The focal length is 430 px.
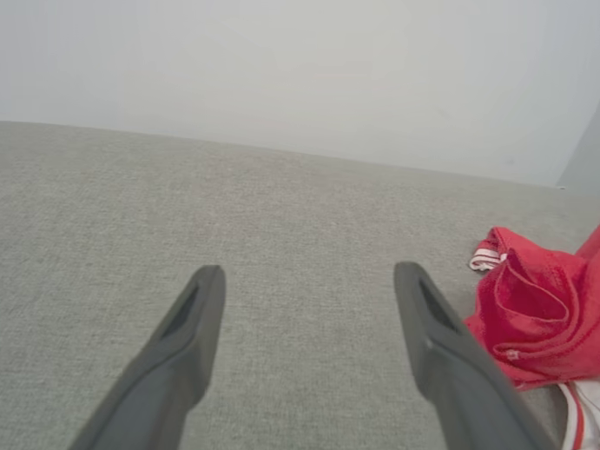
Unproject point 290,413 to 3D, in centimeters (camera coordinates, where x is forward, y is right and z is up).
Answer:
(21.6, -0.5, -9.3)

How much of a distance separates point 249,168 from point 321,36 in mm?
291

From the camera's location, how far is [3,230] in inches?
11.74

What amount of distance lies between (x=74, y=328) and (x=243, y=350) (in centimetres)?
9.3

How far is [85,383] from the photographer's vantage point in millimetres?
216

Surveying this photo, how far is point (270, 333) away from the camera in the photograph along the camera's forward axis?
0.821ft

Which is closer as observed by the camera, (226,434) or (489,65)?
(226,434)

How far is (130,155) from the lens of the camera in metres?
0.417

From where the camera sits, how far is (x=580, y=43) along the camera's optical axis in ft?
1.998

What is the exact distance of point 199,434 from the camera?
204 mm

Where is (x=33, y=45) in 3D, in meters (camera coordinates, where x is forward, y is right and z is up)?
(0.588, -0.375, 0.253)

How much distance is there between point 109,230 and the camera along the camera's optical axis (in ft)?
1.016

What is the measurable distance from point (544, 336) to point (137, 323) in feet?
0.717

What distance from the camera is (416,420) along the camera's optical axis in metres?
0.222

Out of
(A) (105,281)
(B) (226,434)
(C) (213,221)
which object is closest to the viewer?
(B) (226,434)

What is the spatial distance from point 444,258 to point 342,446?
16.8 centimetres

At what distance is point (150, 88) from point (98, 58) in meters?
0.079

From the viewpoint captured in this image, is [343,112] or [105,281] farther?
[343,112]

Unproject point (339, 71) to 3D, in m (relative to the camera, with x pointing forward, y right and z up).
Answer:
(0.628, 0.060, 0.233)

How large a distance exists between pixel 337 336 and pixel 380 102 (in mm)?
491

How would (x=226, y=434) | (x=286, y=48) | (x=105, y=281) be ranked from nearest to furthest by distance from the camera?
1. (x=226, y=434)
2. (x=105, y=281)
3. (x=286, y=48)

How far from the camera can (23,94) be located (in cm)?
62.4

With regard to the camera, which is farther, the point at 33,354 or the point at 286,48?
the point at 286,48
